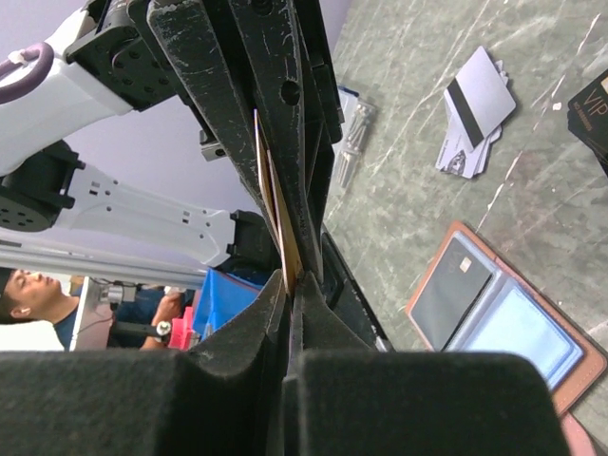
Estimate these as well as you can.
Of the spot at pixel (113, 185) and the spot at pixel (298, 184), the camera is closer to the spot at pixel (298, 184).
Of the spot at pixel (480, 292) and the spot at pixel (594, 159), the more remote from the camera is the spot at pixel (480, 292).
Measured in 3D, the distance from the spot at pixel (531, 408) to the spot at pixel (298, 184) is 14 cm.
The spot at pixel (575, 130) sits 27 cm from the camera.
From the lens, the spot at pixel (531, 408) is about 3 cm away.
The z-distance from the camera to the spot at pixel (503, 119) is 32 cm.
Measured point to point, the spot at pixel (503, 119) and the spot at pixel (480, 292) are 14 cm apart.
